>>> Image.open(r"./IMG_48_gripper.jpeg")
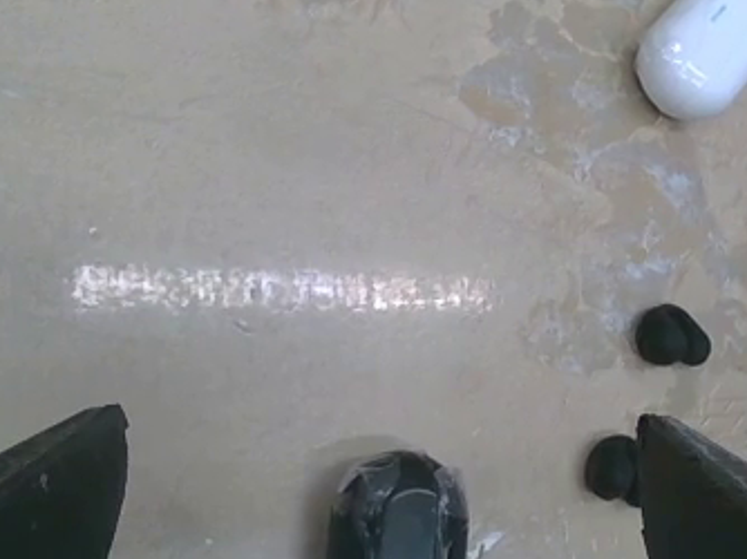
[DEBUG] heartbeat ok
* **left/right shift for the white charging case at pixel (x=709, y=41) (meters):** right by 0.108
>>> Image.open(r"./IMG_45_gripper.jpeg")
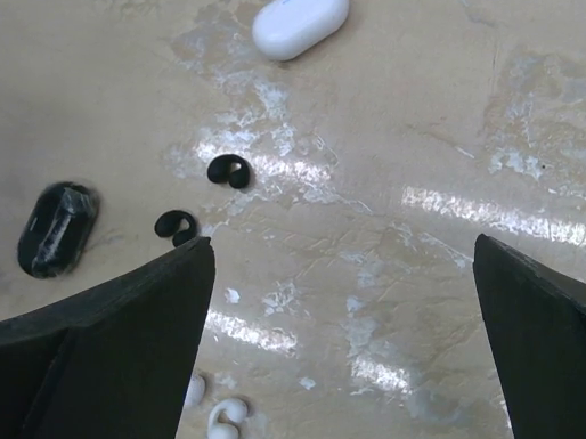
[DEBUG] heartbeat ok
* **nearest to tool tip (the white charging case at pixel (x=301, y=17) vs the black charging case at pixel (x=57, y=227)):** white charging case
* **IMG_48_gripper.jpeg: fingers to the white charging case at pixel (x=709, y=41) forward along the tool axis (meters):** 0.185
